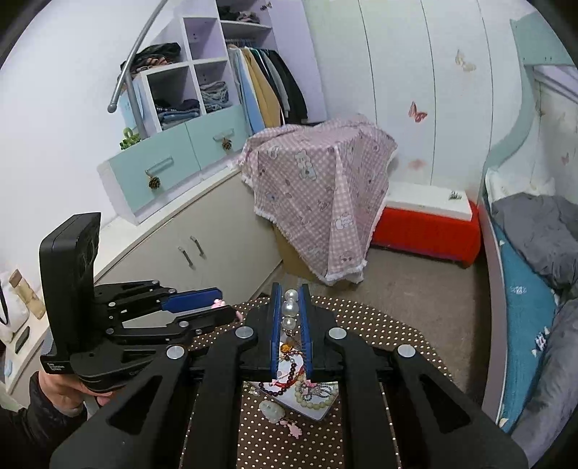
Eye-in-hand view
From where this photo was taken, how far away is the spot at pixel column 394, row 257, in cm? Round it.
Around 137 cm.
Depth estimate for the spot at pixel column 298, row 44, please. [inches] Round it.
Around 42 in.
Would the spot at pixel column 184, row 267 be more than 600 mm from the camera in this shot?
Yep.
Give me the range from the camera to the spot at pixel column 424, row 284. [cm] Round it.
Around 114 cm.
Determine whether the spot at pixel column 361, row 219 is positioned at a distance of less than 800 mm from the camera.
Nope.
